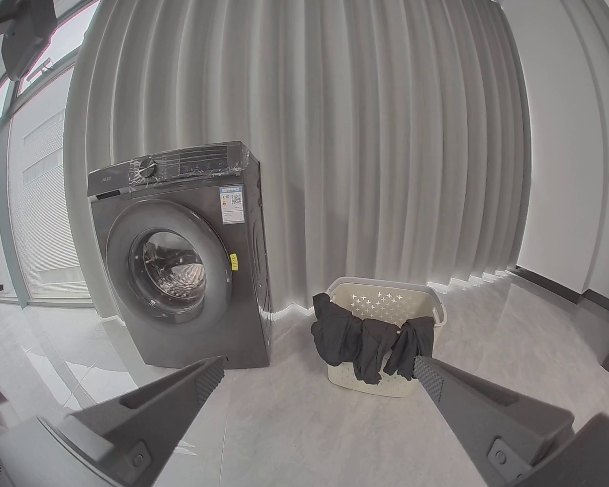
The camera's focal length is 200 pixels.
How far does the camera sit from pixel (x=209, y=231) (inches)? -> 22.1 inches.
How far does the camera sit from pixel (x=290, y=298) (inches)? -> 47.5 inches.
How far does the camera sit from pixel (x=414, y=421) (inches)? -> 18.0 inches.
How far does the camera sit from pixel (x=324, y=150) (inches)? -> 40.7 inches.
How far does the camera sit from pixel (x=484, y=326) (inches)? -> 32.5 inches.
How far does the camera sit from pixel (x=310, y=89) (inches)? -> 34.4 inches.
